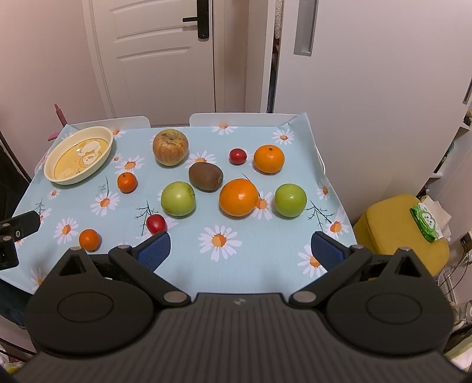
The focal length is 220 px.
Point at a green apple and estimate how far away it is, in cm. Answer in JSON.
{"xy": [291, 197], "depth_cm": 32.1}
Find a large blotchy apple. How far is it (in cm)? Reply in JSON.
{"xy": [169, 144], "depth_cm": 38.6}
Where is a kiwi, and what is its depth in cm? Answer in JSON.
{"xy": [205, 176], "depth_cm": 36.6}
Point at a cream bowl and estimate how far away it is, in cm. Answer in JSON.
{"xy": [89, 154], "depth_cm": 44.4}
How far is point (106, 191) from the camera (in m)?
0.375
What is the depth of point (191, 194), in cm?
33.0
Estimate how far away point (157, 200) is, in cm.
36.5
